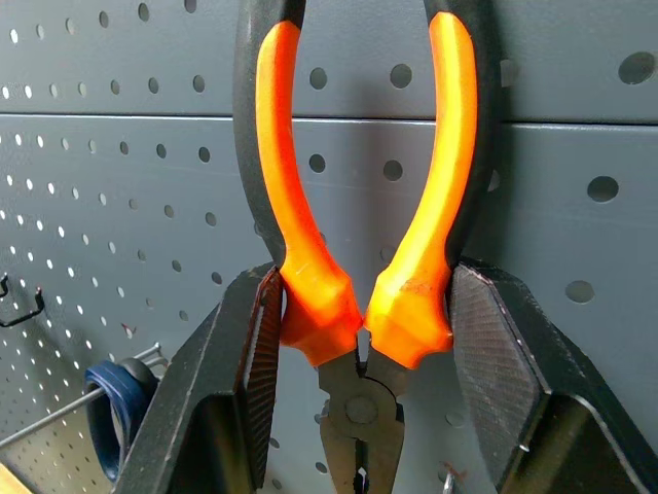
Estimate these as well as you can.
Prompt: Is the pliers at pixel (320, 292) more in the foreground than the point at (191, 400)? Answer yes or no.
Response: no

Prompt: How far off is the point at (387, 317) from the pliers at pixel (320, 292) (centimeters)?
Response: 1.5 cm

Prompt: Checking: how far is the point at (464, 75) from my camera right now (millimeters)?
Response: 78 mm

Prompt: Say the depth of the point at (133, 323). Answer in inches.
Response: 8.8 in

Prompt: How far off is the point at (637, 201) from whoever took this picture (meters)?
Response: 0.097 m

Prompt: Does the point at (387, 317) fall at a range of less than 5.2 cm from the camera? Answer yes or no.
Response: no

